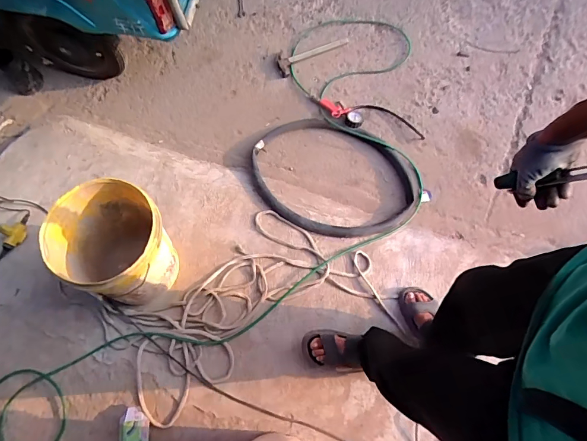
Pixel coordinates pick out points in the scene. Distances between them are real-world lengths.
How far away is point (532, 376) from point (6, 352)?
4.596 ft

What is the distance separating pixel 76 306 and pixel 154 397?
394mm

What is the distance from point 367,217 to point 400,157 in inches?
11.99

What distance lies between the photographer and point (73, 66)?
1486 mm

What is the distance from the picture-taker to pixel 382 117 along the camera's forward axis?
1.569m

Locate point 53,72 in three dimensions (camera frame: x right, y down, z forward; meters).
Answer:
(-1.038, -0.638, 1.494)

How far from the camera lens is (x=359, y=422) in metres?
1.107

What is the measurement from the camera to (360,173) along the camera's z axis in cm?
148.0

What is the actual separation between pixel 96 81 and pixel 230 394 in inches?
55.15

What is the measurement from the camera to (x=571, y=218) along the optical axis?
4.790 ft

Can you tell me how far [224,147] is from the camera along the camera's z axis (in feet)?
4.951

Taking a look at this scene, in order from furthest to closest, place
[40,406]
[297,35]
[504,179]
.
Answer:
[297,35], [40,406], [504,179]

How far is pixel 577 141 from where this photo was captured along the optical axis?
62.1cm

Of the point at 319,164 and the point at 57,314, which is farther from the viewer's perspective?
the point at 319,164

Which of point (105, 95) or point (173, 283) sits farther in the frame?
point (105, 95)

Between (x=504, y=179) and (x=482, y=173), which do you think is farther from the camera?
(x=482, y=173)

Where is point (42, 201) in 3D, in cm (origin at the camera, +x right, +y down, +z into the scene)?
(-96.2, -7.1, 132.0)

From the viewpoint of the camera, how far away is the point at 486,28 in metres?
1.766

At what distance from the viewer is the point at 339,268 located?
128.3 centimetres

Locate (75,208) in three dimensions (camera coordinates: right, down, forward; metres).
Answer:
(-0.626, -0.033, 0.998)

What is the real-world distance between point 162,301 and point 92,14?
96.8cm

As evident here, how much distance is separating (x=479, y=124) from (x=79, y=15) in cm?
156.2

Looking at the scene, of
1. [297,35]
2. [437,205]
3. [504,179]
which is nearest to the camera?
[504,179]
